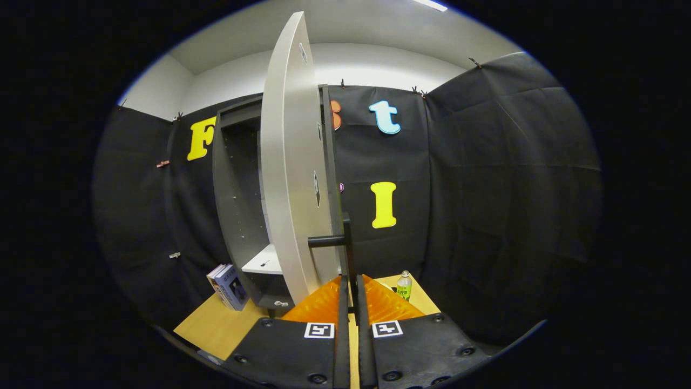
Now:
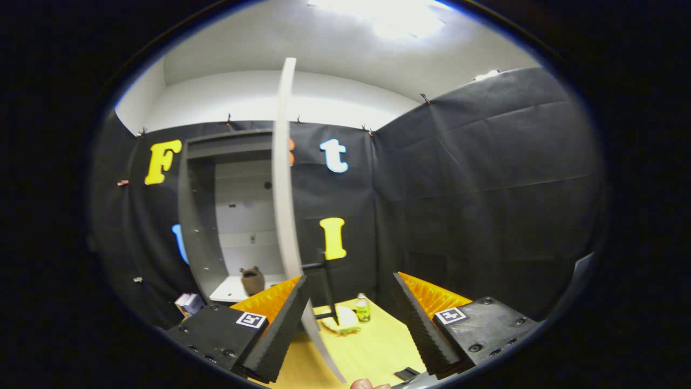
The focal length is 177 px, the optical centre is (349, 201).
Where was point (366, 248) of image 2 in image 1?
[418, 217]
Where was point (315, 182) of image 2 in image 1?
[365, 144]
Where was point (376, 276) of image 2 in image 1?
[425, 251]
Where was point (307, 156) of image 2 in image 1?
[356, 118]
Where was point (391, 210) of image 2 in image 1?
[448, 179]
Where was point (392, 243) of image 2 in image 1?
[447, 215]
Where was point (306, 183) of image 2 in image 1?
[355, 145]
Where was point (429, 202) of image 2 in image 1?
[490, 172]
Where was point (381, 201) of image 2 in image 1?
[438, 168]
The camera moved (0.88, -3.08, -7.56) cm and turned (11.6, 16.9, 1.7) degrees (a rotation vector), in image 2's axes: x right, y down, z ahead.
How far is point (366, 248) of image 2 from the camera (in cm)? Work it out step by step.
Match in image 1: (418, 217)
Lens distortion: too large to triangulate
Depth ≈ 111.9 cm
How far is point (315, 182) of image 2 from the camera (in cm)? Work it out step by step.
Match in image 1: (365, 144)
Lens distortion: too large to triangulate
Depth ≈ 103.5 cm
